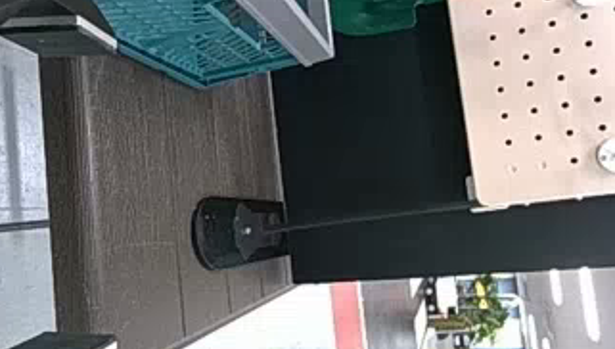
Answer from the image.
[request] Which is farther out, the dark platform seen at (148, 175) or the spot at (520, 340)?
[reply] The farther one is the spot at (520, 340).
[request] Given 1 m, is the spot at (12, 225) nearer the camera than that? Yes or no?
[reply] yes
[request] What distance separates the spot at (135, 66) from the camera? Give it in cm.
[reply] 37.6 cm from the camera.
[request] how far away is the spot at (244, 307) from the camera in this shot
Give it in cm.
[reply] Maybe 48.7 cm.
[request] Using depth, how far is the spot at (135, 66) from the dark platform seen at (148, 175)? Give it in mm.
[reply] They're about 99 mm apart.
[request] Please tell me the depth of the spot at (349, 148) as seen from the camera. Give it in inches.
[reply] Its depth is about 22.2 in.
